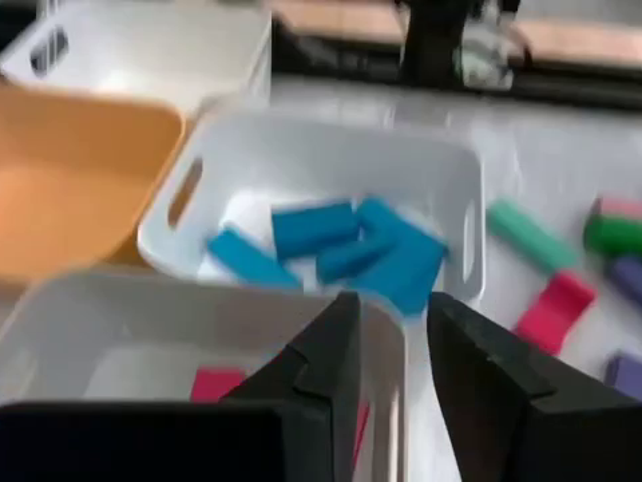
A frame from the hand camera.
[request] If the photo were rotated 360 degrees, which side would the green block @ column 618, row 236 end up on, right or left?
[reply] right
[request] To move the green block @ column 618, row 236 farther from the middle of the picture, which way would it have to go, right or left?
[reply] right
